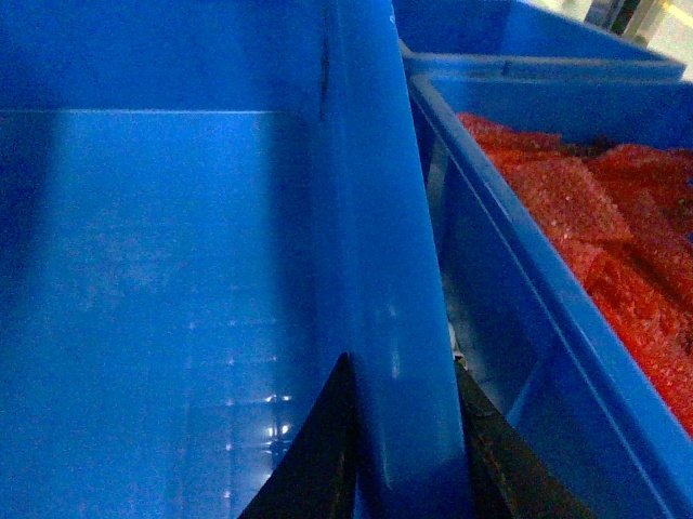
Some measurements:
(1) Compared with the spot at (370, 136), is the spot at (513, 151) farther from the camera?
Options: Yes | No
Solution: Yes
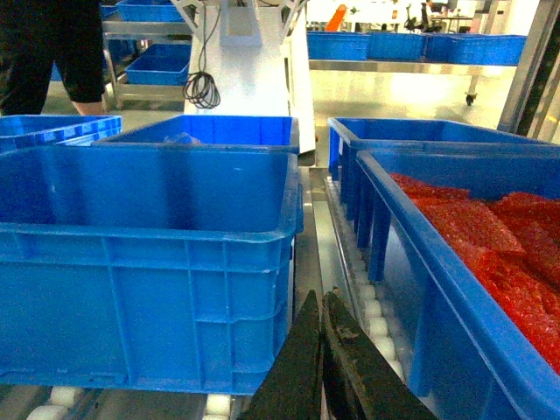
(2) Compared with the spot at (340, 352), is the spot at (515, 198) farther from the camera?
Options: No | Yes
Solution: Yes
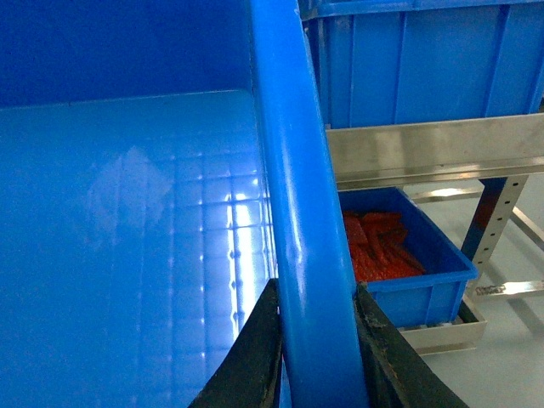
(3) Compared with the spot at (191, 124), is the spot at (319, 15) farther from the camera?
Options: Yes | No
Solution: Yes
